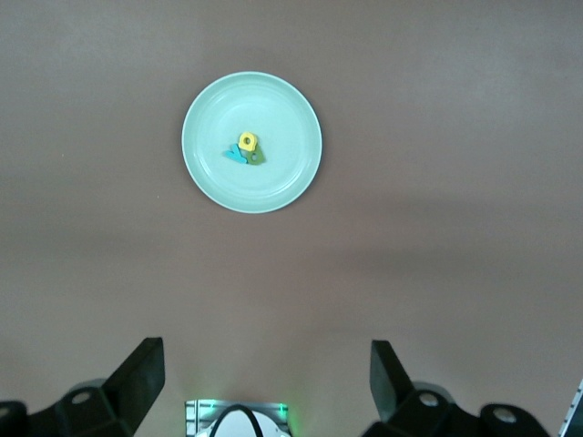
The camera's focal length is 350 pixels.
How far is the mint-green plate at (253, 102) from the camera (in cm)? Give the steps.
True size ≈ 19.8 cm
Edge pixels: (251, 72), (251, 212)
Size in the image = 212 - 72 = 140 px
Depth = focal length × true size / size in the image = 350 × 19.8 / 140 = 49.5 cm
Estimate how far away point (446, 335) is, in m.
0.644
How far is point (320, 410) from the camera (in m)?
0.691
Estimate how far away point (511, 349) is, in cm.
65.9
